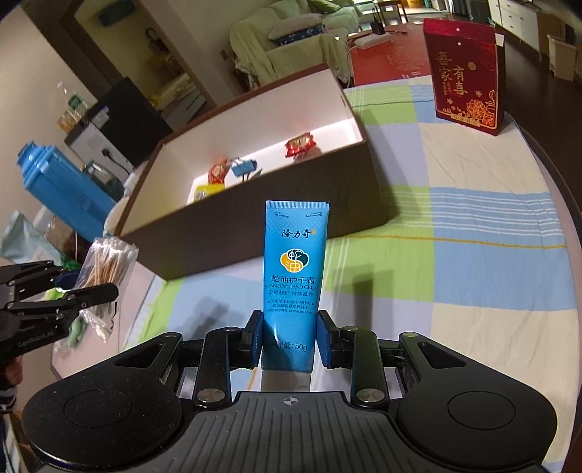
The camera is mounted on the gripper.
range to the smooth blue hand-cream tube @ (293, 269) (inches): 5.4
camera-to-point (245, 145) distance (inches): 18.6
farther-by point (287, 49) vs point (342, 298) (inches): 51.0
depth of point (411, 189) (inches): 12.0
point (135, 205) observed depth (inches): 14.6
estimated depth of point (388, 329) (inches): 9.3
